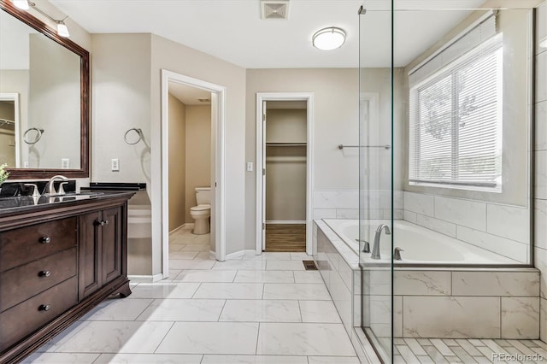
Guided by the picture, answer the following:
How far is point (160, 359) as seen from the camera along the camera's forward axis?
1.42 meters

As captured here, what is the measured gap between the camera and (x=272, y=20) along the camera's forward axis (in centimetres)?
223

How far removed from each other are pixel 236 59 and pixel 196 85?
0.60 m

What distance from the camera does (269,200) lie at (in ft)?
17.5

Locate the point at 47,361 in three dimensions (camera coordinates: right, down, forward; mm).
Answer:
(-1262, 1005, 1402)

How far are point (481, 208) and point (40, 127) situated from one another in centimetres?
337

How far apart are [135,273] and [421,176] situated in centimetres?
284

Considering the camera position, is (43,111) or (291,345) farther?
(43,111)

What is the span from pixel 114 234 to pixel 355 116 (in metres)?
2.91

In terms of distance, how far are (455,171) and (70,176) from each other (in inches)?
127

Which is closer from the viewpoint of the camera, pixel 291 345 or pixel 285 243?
pixel 291 345

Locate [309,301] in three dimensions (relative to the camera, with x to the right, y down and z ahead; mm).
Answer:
(301, 988, 2082)

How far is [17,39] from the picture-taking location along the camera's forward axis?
1768 mm

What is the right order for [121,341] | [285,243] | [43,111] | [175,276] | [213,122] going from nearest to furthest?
[121,341] → [43,111] → [175,276] → [213,122] → [285,243]

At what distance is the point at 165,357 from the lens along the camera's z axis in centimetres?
143

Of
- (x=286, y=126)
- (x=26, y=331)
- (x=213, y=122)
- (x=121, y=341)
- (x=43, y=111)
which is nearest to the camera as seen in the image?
(x=26, y=331)

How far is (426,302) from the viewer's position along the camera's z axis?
60.3 inches

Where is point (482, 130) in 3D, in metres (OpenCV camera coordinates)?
(1.49, -0.37, 1.79)

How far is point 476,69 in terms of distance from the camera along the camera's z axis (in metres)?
1.83

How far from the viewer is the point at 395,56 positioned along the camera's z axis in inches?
60.0

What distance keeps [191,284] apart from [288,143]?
3.48 m

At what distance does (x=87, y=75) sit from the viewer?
2.38 m

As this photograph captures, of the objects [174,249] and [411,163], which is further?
[174,249]
